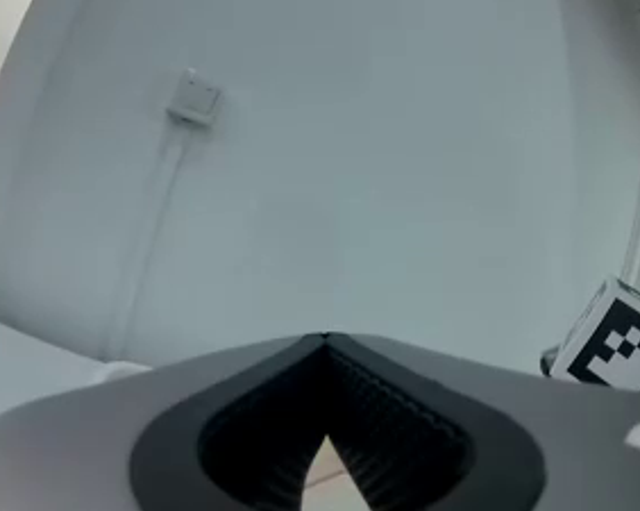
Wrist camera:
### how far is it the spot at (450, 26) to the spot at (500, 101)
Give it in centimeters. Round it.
Approximately 26 centimeters.

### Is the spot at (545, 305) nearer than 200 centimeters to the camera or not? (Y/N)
Y.

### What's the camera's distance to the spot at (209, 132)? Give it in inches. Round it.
Approximately 24 inches.

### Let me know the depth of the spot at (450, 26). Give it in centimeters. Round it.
Approximately 71 centimeters.

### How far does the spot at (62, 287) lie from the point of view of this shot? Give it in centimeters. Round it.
Approximately 59 centimeters.

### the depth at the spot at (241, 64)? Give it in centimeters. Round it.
Approximately 59 centimeters.

